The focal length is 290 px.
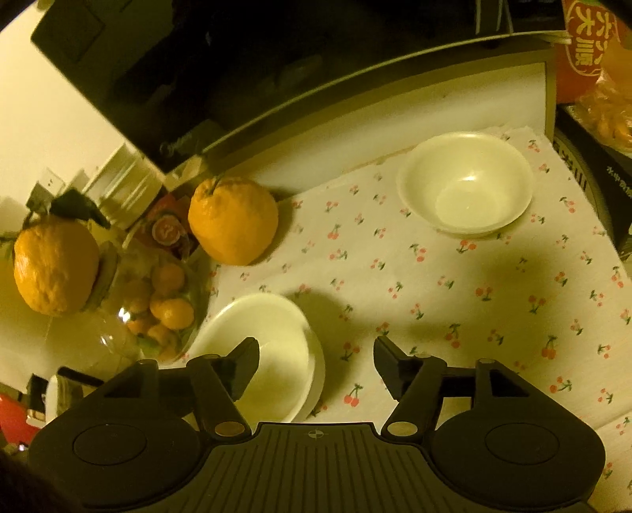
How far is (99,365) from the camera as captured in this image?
0.936ft

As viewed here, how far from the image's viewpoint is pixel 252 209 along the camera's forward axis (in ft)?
0.91

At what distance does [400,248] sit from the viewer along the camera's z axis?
248 mm

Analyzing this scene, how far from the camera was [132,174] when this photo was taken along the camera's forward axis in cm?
26.9

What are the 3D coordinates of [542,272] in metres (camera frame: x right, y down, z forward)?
(0.175, 0.000, 0.180)

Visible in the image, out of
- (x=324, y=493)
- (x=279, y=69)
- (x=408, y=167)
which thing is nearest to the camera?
(x=324, y=493)

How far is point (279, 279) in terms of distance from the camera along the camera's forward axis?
29.1 cm

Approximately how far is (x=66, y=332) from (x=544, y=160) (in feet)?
1.81

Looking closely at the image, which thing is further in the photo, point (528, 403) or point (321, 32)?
point (321, 32)

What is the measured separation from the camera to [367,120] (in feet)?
0.93

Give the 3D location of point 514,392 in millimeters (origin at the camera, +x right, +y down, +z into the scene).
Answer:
(56, 34, 66)

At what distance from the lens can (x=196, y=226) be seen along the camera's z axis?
0.896 feet

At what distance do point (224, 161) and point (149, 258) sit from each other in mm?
144

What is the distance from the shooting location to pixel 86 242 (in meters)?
0.21

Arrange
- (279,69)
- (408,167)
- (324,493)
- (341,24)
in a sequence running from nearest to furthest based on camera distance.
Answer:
(324,493)
(341,24)
(279,69)
(408,167)

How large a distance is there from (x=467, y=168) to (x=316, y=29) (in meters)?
0.18

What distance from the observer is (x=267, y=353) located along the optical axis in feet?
0.81

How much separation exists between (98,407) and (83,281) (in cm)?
21.6

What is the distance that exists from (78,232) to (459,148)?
35.7 centimetres

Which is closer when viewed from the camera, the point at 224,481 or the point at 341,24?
the point at 224,481

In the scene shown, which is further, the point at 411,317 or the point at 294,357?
the point at 294,357

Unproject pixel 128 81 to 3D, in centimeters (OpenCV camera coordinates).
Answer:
(-16.1, -16.4, 17.5)

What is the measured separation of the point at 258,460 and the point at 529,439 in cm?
5.9
